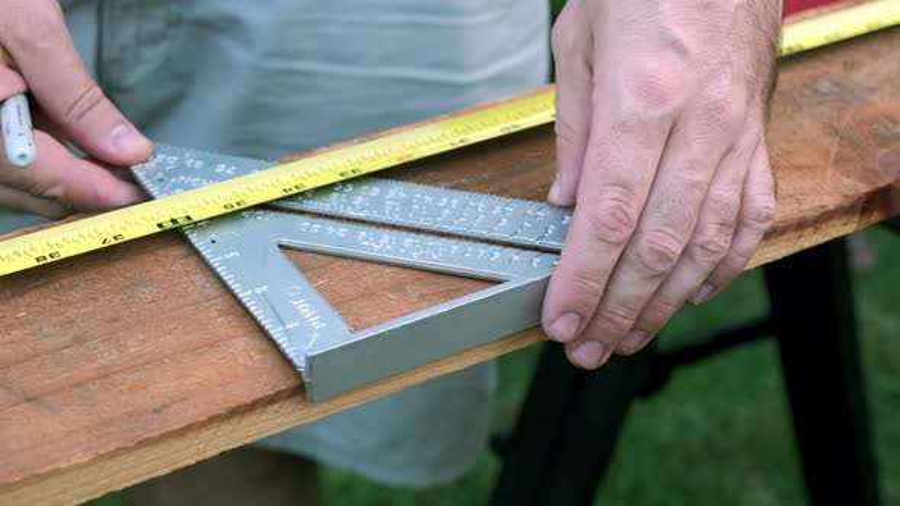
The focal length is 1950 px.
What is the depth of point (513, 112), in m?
0.889
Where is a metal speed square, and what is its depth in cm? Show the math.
Location: (371, 203)
Opposite edges: (136, 179), (545, 288)
Span in the image = sqrt((545 - 136)^2 + (288 - 179)^2) = 423 px
Physical span: about 16.8 cm
Depth = focal length * physical span / span in the image = 1950 * 16.8 / 423 = 77.4 cm
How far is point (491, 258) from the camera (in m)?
0.770
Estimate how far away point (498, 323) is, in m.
0.750
